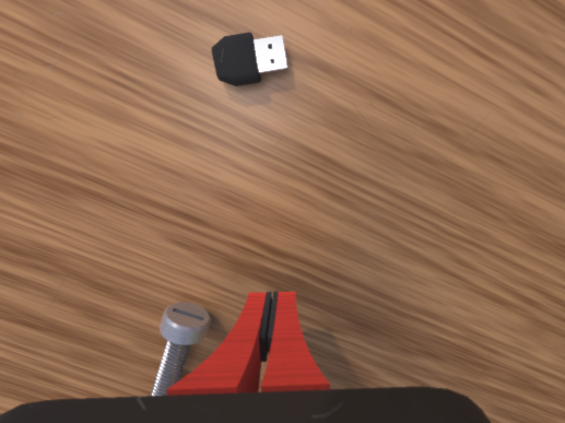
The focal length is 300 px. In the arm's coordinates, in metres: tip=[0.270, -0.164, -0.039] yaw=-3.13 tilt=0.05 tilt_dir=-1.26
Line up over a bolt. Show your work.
Bolt: at (178, 330)
Where the gripper would land: (279, 266)
Offset right in the picture ≈ -0.046 m
Offset up in the picture ≈ -0.021 m
Picture right, in the arm's axes = (cos(yaw), sin(yaw)) = (cos(-3.13), sin(-3.13)) = (-1.000, -0.012)
Picture up, in the arm's axes = (-sin(yaw), cos(yaw)) = (0.012, -1.000)
Move = offset right × picture right + offset up × picture up = -0.046 × (-1.000, -0.012) + (-0.021) × (0.012, -1.000) = (0.046, 0.022) m
Target = tip + move = (0.270, -0.164) + (0.046, 0.022) = (0.316, -0.142) m
Length of the move = √(0.046² + 0.022²) = 0.051 m
Lined up to begin with (within 0.02 m)? 0.051 ≥ 0.02, so no
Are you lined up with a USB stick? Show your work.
USB stick: at (248, 58)
Where the gripper would land: (279, 266)
Offset right in the picture ≈ -0.008 m
Offset up in the picture ≈ 0.093 m
Picture right, in the arm's axes = (cos(yaw), sin(yaw)) = (cos(-3.13), sin(-3.13)) = (-1.000, -0.012)
Picture up, in the arm's axes = (-sin(yaw), cos(yaw)) = (0.012, -1.000)
Move = offset right × picture right + offset up × picture up = -0.008 × (-1.000, -0.012) + 0.093 × (0.012, -1.000) = (0.009, -0.093) m
Target = tip + move = (0.270, -0.164) + (0.009, -0.093) = (0.279, -0.257) m
Length of the move = √(0.009² + (-0.093)²) = 0.093 m
Lined up (within 0.02 m)? 0.093 ≥ 0.02, so no
